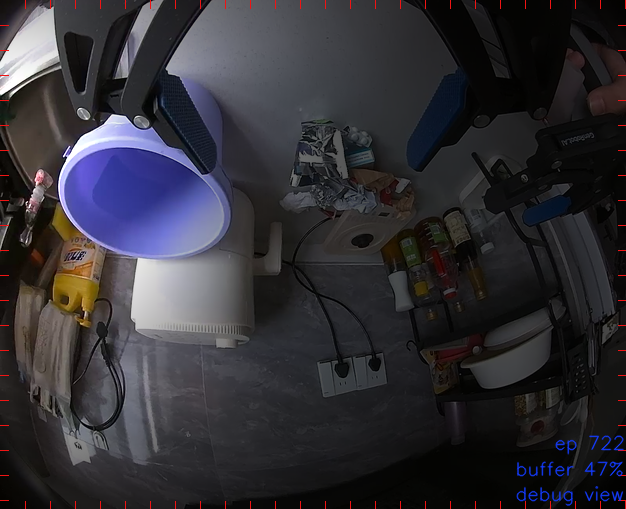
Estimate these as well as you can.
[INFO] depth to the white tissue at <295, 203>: 0.441 metres
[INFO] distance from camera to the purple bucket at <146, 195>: 0.277 metres
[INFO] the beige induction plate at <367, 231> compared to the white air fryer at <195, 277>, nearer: The white air fryer
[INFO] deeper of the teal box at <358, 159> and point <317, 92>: The teal box at <358, 159>
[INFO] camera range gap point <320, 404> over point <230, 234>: 0.100 metres
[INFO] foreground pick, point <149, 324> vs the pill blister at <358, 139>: Point <149, 324>
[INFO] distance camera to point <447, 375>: 0.528 metres
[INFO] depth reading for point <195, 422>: 0.354 metres
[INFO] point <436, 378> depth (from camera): 0.517 metres
